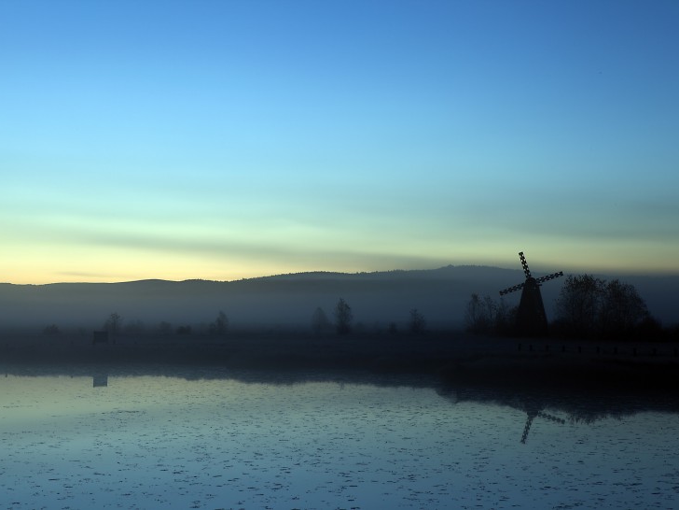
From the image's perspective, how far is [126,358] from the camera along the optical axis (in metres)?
72.7

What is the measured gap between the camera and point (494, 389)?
45.9 metres

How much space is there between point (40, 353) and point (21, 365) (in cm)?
1000

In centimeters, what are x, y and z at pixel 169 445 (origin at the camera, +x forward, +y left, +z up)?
(2723, 655, -731)

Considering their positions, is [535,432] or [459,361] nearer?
[535,432]

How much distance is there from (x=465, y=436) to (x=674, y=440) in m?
8.28

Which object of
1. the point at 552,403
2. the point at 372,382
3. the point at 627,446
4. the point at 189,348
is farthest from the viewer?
the point at 189,348

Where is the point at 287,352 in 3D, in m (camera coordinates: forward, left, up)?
(70.99, 5.18, -9.77)

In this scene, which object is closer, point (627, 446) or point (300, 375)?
point (627, 446)

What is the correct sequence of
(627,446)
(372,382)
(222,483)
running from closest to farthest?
1. (222,483)
2. (627,446)
3. (372,382)

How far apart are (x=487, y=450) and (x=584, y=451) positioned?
3567mm

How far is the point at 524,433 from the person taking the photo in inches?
1187

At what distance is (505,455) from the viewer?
2574cm

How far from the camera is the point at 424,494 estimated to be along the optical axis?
20411 mm

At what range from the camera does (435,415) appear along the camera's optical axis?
34.9 meters

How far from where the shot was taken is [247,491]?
2045cm

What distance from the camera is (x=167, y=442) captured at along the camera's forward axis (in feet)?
91.3

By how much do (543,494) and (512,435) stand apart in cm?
938

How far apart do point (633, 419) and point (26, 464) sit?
26.5 meters

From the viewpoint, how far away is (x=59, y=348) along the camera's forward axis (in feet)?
257

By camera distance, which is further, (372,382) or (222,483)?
(372,382)

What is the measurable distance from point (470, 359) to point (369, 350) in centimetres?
1408

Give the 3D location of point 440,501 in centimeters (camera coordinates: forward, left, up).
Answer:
(1970, -280, -681)
